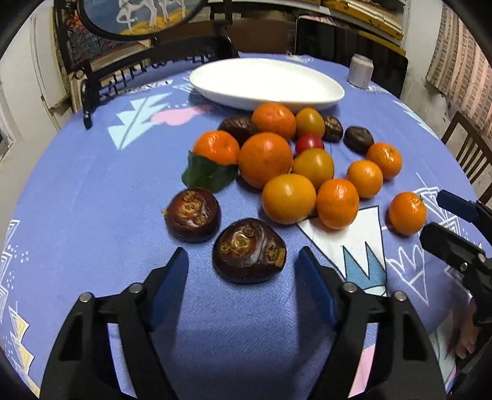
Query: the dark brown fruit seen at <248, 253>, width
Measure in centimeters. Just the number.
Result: 4
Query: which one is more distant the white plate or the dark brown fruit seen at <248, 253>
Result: white plate
